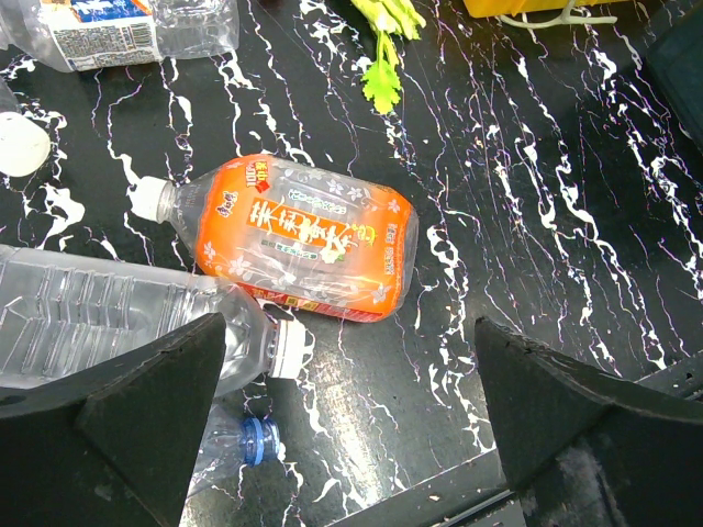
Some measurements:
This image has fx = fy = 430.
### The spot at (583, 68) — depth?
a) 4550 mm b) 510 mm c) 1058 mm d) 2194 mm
b

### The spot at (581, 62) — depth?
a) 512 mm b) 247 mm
a

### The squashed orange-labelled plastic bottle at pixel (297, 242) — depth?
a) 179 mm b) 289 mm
b

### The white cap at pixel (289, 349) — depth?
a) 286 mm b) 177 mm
a

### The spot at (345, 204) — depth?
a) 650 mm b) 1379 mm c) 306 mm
c

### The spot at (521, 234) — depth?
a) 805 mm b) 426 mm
b

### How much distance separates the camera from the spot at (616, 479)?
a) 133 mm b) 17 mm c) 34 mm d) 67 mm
d

